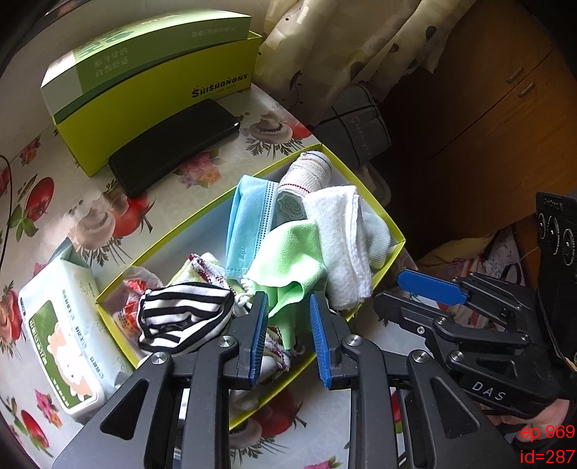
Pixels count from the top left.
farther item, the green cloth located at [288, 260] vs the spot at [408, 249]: The spot at [408, 249]
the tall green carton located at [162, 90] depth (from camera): 17.8 cm
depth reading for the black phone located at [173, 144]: 21.5 cm
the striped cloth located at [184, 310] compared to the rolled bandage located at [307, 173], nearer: The striped cloth
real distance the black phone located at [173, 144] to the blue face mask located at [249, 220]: 14.7 cm
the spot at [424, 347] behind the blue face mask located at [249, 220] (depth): 6.4 cm
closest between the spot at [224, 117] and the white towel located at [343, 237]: The white towel located at [343, 237]
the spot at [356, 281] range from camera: 18.1 cm
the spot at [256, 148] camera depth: 25.3 cm
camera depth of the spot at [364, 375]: 6.1 cm
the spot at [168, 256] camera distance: 16.7 cm
